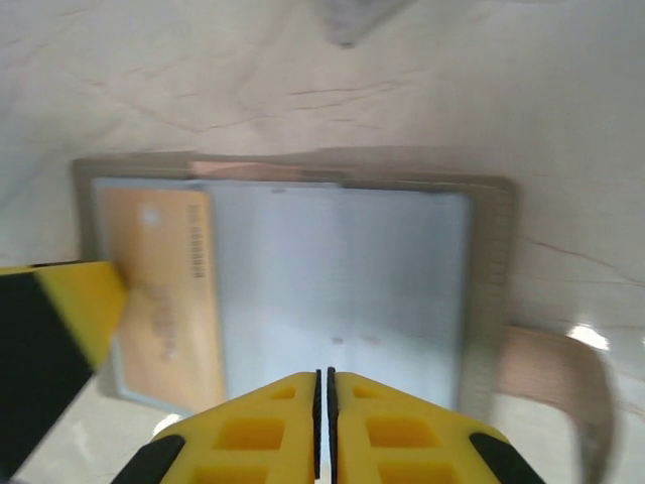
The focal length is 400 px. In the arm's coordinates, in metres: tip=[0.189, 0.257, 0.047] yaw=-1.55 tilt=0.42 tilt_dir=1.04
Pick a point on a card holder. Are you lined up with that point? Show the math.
Card holder: at (343, 273)
Where the gripper would land: (362, 330)
Error right in the image: about -0.006 m
Error up in the image: about 0.018 m
Image right, in the arm's axes = (cos(yaw), sin(yaw)) = (cos(-1.55), sin(-1.55)) = (0.021, -1.000)
Image up, in the arm's axes = (-sin(yaw), cos(yaw)) = (1.000, 0.021)
Move = error right * image right + error up * image up = -0.006 * (0.021, -1.000) + 0.018 * (1.000, 0.021) = (0.018, 0.006) m
New position = tip + move = (0.189, 0.257) + (0.018, 0.006) = (0.207, 0.263) m
Length of the move = sqrt(0.018^2 + 0.006^2) = 0.019 m
Lined up (within 0.02 m)? 0.019 < 0.02, so yes
